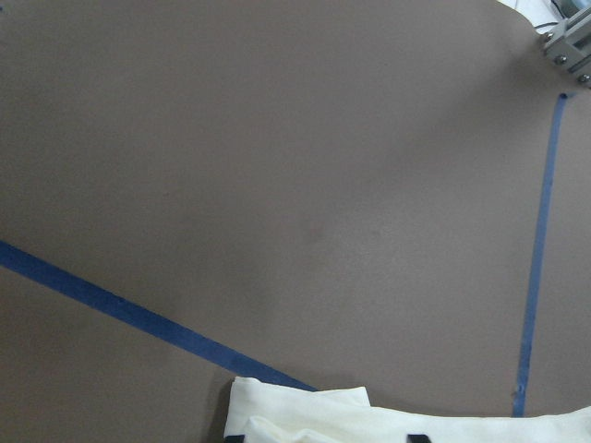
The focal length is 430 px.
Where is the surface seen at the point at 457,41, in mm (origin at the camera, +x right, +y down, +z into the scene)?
(143, -161, 379)

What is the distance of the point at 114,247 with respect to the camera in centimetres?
22.1

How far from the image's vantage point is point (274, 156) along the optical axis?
0.897ft

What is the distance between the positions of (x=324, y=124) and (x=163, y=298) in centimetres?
15.8

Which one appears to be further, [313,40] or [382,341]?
[313,40]

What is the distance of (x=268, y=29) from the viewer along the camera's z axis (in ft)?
1.00

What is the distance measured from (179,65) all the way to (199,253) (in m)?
0.12

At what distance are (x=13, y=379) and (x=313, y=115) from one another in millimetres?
225

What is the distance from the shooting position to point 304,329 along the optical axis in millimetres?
245

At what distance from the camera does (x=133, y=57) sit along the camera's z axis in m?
0.26

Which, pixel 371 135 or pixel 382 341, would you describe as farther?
pixel 371 135

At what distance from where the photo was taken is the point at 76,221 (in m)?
0.22

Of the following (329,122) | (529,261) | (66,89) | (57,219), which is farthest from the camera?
(529,261)

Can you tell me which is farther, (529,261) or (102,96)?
(529,261)

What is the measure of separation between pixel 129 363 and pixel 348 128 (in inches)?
7.98

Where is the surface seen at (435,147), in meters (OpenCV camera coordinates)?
(0.107, -0.059, 0.329)

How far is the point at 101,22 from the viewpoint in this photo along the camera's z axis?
0.26 metres

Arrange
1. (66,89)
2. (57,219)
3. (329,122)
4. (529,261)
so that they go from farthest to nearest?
(529,261) → (329,122) → (66,89) → (57,219)

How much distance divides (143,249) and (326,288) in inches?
4.19

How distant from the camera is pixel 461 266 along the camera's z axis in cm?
30.2

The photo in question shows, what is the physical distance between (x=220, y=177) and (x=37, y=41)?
0.13 metres

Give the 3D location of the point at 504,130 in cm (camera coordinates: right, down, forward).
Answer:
(17.8, -8.0, 36.6)

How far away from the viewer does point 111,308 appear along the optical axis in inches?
8.32
